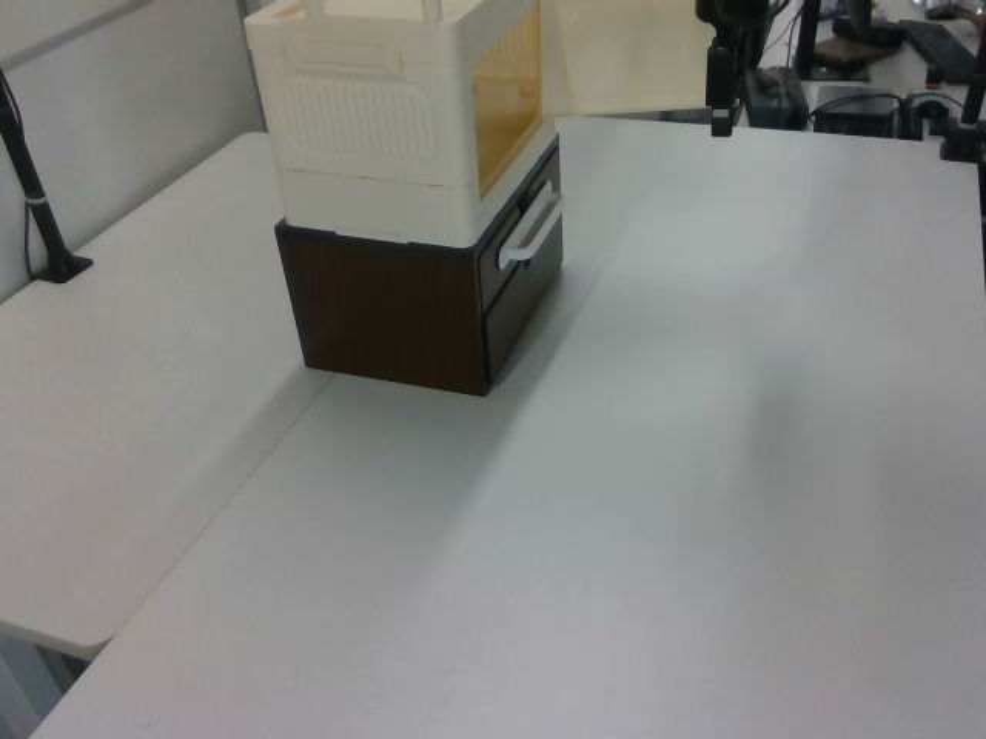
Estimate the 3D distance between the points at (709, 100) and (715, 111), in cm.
2.8
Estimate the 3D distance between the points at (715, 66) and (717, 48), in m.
0.02
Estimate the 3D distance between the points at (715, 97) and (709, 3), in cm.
9.2
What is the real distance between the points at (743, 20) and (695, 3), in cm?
5.4
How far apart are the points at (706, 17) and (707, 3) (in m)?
0.01
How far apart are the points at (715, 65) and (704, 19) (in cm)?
5.3
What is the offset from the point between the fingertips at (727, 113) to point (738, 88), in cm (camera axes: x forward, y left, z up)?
2.2, -1.8, 3.4
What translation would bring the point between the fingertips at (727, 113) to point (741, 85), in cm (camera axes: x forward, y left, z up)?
1.8, -2.0, 3.7
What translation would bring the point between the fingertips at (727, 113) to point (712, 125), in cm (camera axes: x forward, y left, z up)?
-3.7, 2.6, -2.3
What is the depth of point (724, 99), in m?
0.97
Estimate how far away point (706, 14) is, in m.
0.96
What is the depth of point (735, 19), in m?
0.95
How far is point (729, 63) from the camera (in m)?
0.95
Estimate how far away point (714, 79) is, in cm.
96.4
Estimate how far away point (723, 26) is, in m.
0.96
